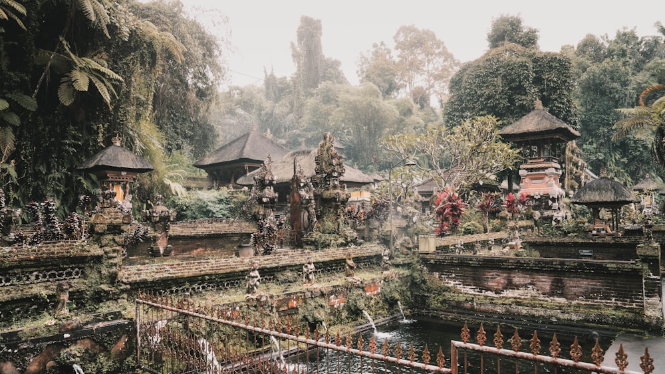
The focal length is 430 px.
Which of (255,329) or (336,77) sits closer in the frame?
(255,329)

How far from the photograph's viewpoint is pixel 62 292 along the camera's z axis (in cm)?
741

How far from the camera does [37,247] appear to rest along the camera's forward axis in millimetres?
8180

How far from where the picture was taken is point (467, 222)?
22.1 metres

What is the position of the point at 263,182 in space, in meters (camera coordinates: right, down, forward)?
(-2.80, -0.19, 17.34)

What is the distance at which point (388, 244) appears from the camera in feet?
62.3

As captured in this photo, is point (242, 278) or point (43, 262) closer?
point (43, 262)

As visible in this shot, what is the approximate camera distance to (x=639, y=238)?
15438 millimetres

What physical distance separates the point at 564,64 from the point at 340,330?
30841mm

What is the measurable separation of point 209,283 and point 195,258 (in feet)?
22.5

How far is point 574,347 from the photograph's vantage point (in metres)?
3.20

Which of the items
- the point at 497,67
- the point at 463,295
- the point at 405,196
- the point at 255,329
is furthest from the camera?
the point at 497,67

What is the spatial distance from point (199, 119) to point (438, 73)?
39515mm

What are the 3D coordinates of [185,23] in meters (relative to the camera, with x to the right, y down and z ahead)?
(-10.36, -11.56, 30.12)

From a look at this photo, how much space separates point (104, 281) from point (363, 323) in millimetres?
6433

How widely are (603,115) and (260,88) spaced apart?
53484 mm

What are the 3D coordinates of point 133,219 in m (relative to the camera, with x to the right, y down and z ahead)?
(-9.83, 1.61, 21.11)

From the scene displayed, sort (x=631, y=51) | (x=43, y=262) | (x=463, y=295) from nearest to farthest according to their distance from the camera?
1. (x=43, y=262)
2. (x=463, y=295)
3. (x=631, y=51)

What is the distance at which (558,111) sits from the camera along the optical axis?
3241 cm

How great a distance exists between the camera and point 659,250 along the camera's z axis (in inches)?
480

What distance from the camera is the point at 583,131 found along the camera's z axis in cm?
4178

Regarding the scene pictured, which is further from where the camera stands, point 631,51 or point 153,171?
point 631,51

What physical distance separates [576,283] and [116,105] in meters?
20.0
